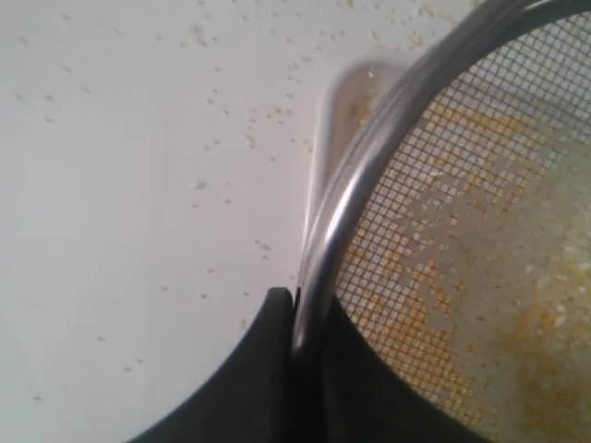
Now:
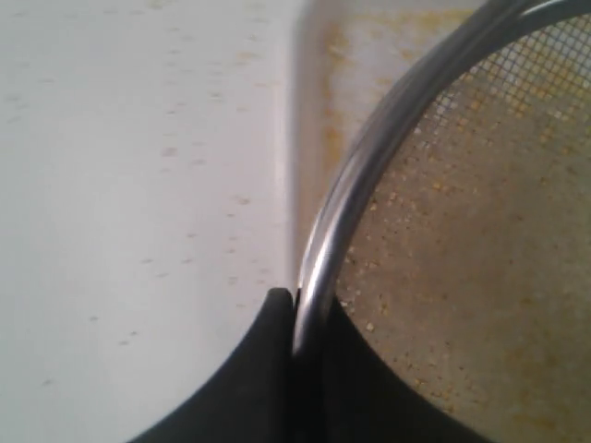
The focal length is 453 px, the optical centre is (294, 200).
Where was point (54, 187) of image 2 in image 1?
[99, 191]
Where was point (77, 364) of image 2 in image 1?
[72, 373]
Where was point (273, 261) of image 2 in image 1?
hidden
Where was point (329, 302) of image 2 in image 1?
on the gripper
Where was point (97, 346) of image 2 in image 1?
[98, 358]
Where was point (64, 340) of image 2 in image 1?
[65, 345]
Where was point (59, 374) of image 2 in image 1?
[50, 381]
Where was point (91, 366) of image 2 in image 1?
[86, 379]
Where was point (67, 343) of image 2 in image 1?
[68, 350]
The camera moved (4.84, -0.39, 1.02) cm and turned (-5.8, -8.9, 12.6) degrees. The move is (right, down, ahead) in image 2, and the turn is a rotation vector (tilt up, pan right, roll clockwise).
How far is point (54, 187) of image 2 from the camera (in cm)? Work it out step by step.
Match in image 1: (99, 191)
Lens distortion: small
Without the rotation = (99, 191) rotated by (5.8, 8.9, -12.6) degrees = (175, 180)
Shift in x = 175 - 54 = 121 px
Pixels from centre = 175 - 294 = -119 px
Depth = (focal length * move right - pixels from centre * move ahead) / shift = (453 * 4.84 - (-119) * 1.02) / 121 = (2192.52 - (-121.38)) / 121 = 2313.9 / 121 = 19.1 cm
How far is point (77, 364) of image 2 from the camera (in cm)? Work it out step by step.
Match in image 1: (72, 373)
Lens distortion: small
Without the rotation = (72, 373) rotated by (5.8, 8.9, -12.6) degrees = (193, 347)
Shift in x = 193 - 77 = 116 px
Pixels from centre = 193 - 294 = -101 px
Depth = (focal length * move right - pixels from centre * move ahead) / shift = (453 * 4.84 - (-101) * 1.02) / 116 = (2192.52 - (-103.02)) / 116 = 2295.54 / 116 = 19.8 cm
